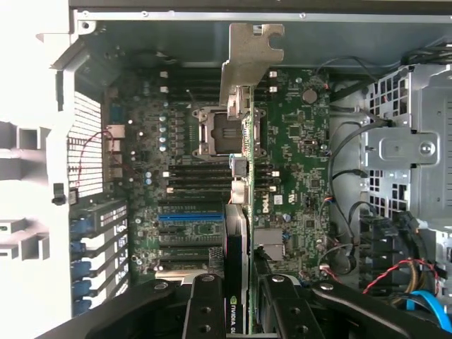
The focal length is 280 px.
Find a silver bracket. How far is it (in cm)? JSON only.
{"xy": [393, 148], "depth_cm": 31.8}
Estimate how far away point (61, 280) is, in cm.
24.0
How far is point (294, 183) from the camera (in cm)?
39.6
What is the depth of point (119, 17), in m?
0.237
